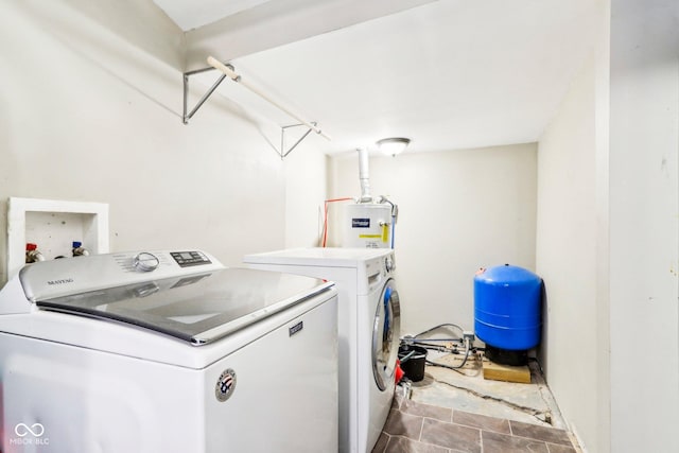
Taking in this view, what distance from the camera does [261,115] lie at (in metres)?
2.14

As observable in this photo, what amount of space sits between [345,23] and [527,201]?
258 centimetres

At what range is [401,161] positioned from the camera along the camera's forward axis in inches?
132

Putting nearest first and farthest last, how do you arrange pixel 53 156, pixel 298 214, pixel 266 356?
pixel 266 356 < pixel 53 156 < pixel 298 214

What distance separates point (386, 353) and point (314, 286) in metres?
1.00

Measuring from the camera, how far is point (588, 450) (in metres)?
1.51

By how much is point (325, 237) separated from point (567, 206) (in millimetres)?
2078

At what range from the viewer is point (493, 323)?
248cm

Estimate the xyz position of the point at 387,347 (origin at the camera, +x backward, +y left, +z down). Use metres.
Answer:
(-1.85, -0.30, 0.75)

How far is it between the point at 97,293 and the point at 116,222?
1.58 feet

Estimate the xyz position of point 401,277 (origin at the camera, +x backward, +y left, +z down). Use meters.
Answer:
(-3.36, -0.70, 0.57)

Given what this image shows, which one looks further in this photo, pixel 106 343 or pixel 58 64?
pixel 58 64

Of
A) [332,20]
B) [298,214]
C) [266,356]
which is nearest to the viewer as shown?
[266,356]

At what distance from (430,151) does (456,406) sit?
2381mm

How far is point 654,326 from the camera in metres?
1.05

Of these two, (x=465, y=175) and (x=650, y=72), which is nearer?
(x=650, y=72)

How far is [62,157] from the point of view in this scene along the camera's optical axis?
1.03 meters

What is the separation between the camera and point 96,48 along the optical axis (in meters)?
1.13

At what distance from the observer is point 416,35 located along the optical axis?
1.36 meters

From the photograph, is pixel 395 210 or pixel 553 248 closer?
pixel 553 248

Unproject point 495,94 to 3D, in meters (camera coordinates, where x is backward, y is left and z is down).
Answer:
(-1.92, -1.01, -0.85)

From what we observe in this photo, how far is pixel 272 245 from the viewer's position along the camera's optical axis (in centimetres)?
227

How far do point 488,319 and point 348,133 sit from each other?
2.00 metres
